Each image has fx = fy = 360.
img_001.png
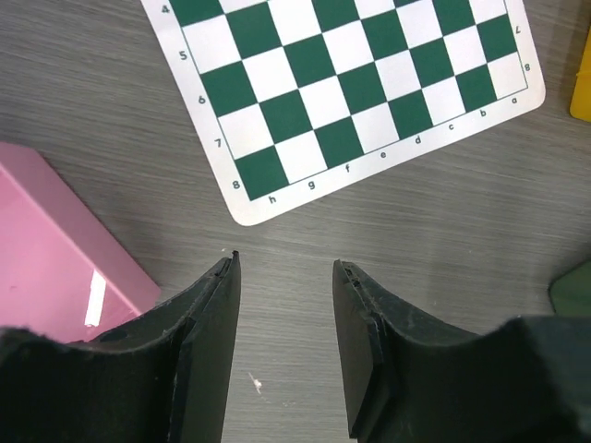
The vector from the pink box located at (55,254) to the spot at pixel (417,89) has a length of 0.337 m.
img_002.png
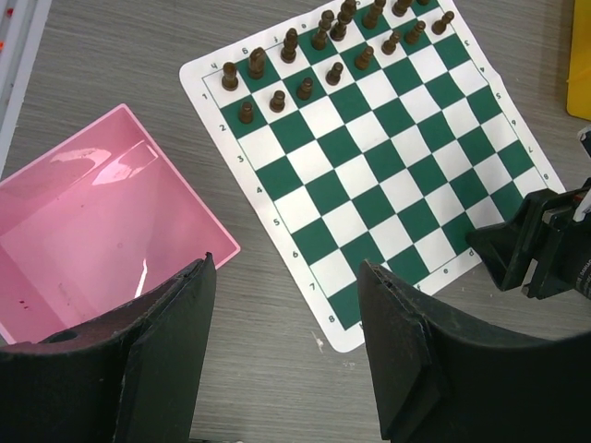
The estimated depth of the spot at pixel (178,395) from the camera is 0.094 m.
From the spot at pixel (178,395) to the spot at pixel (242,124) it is 0.314 m.
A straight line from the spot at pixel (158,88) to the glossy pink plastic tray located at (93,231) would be 0.154 m long.
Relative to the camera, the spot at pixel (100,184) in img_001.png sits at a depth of 0.283 m.
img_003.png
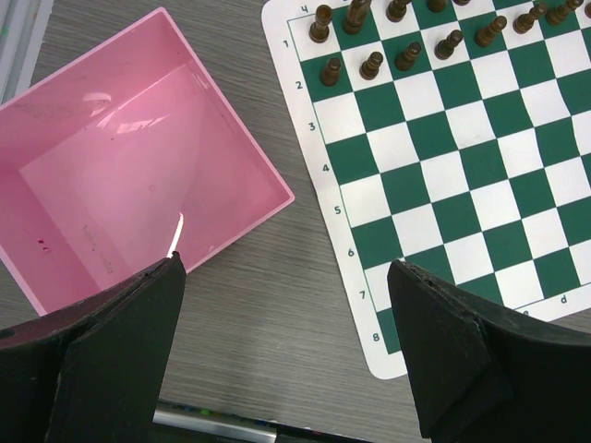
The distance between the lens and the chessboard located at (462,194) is 0.312 m.
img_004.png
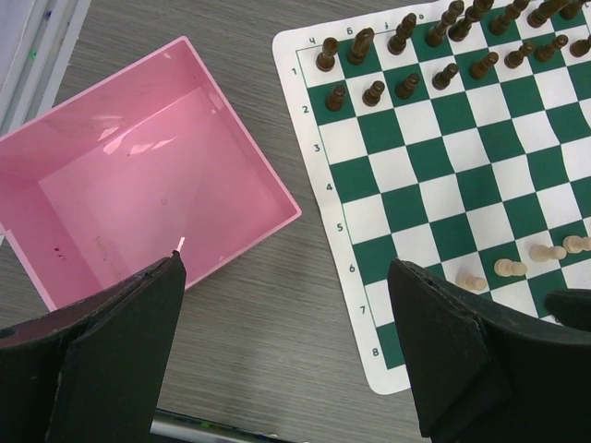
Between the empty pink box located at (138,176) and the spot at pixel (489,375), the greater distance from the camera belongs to the empty pink box located at (138,176).
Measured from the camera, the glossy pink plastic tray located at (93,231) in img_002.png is 0.333 m away.
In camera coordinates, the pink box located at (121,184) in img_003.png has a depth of 0.289 m.
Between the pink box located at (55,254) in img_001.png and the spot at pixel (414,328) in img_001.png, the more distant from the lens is the pink box located at (55,254) in img_001.png.
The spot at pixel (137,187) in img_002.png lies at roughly 0.344 m from the camera.
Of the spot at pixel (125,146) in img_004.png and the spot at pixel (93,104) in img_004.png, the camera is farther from the spot at pixel (125,146) in img_004.png.
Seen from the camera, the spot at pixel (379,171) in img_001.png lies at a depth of 0.331 m.
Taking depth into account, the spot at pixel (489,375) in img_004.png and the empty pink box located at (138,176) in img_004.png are 0.296 m apart.
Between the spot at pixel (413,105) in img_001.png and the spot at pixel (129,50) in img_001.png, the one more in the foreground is the spot at pixel (129,50) in img_001.png.
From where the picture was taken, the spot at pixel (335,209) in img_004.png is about 0.318 m away.
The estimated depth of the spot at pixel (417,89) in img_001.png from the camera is 0.331 m.
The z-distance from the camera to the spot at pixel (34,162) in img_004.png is 0.273 m.
